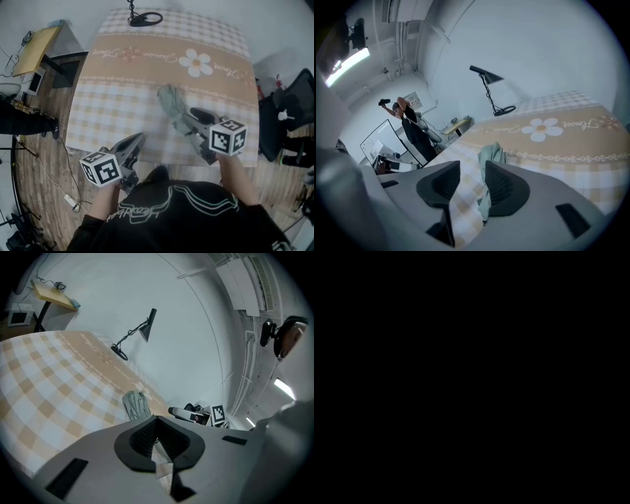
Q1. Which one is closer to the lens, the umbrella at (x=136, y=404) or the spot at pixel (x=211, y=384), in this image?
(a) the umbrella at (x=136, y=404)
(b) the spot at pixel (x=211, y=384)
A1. (a)

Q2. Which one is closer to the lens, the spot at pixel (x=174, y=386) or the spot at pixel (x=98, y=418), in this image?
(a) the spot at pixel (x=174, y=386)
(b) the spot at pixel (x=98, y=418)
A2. (b)

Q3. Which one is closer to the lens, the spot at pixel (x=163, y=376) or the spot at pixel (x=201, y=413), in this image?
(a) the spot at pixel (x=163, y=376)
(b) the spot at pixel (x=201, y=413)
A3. (b)

